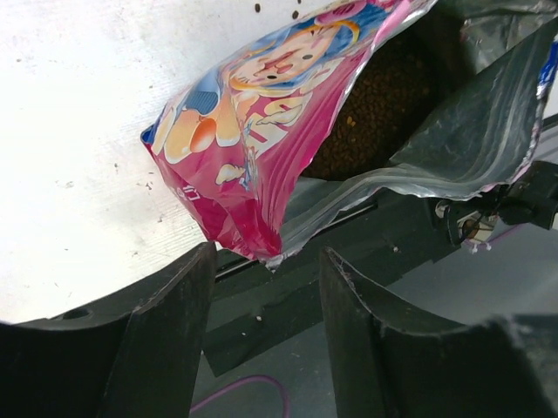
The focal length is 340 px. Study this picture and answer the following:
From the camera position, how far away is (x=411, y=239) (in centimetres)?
55.7

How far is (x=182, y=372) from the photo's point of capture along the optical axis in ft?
0.334

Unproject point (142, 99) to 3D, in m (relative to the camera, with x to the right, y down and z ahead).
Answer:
(-0.152, -0.128, 0.384)

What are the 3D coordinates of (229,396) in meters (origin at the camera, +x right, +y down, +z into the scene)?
(-0.070, 0.270, 0.499)

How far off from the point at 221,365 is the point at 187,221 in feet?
0.706

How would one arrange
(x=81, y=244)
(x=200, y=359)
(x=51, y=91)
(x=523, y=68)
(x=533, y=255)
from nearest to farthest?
(x=523, y=68) < (x=51, y=91) < (x=81, y=244) < (x=200, y=359) < (x=533, y=255)

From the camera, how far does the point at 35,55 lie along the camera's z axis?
0.343 meters

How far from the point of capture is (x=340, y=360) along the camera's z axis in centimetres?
8.9

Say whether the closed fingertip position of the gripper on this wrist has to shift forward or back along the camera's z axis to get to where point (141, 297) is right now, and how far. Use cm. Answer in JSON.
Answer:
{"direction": "back", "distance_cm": 6.3}

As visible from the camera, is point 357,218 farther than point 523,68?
Yes

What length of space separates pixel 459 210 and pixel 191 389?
568mm

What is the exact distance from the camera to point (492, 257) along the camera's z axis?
635mm

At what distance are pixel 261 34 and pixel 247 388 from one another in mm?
489

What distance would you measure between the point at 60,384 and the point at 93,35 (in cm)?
40.5

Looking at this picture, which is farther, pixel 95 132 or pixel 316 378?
pixel 316 378

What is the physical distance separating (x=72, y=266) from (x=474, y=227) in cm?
61.0

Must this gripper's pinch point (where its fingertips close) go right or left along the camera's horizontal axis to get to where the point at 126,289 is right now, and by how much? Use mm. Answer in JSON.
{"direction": "left", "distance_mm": 36}

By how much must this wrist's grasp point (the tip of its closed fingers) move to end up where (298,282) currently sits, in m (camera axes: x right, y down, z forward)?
(0.036, 0.085, 0.352)

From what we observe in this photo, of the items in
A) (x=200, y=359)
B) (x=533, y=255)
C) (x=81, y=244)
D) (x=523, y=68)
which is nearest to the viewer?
(x=523, y=68)

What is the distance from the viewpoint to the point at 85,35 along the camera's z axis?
1.160ft

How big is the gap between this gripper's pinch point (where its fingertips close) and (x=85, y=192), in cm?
31.7

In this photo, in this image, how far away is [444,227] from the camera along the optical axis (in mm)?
572

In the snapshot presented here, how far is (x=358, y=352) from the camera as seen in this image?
0.234 ft

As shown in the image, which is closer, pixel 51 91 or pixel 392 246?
pixel 51 91

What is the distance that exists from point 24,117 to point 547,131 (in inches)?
31.53

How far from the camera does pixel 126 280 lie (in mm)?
417

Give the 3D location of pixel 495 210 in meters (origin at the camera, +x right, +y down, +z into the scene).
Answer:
(0.339, -0.004, 0.527)
